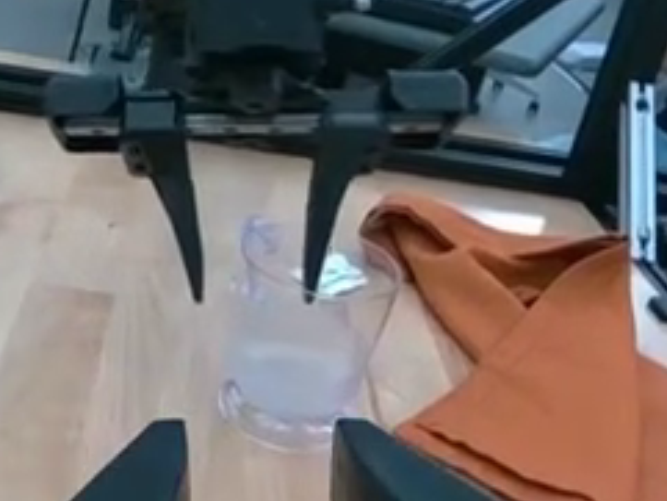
lens-to-surface at (103, 244) distance: 54.9 centimeters
foreground pick, the surface at (344, 244) vs the surface at (574, 352): the surface at (574, 352)
Euclidean the surface at (1, 170)–the surface at (344, 244): 24.9 centimeters
depth at the surface at (256, 491): 37.8 centimeters
camera-to-surface at (258, 447) distance: 40.5 centimeters
